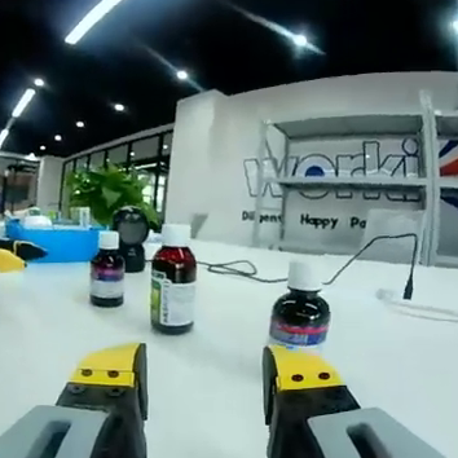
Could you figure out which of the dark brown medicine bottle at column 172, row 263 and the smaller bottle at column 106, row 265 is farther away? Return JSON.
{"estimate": "smaller bottle"}

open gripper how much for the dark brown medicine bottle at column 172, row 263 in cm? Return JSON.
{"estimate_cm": 4.5}

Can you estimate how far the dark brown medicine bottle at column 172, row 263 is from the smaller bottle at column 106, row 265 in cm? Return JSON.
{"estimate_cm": 11.1}

